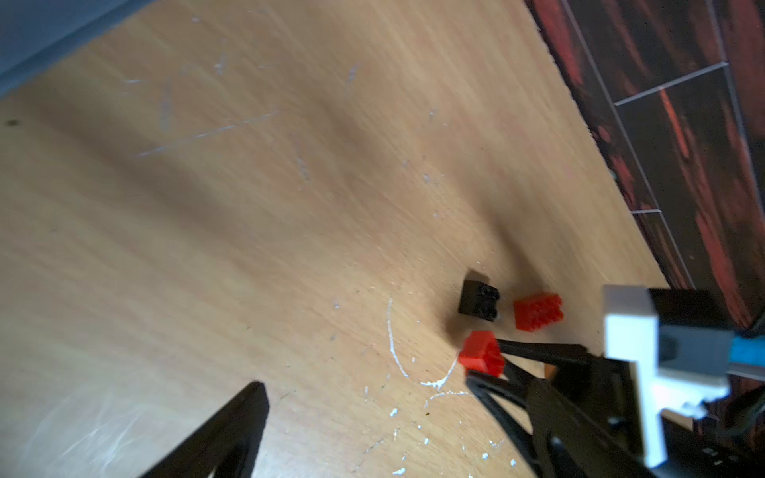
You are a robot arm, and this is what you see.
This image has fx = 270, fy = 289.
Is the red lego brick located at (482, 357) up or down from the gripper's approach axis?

down

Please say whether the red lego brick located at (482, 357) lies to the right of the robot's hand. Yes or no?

yes

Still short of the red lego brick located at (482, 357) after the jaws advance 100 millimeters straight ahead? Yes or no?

no

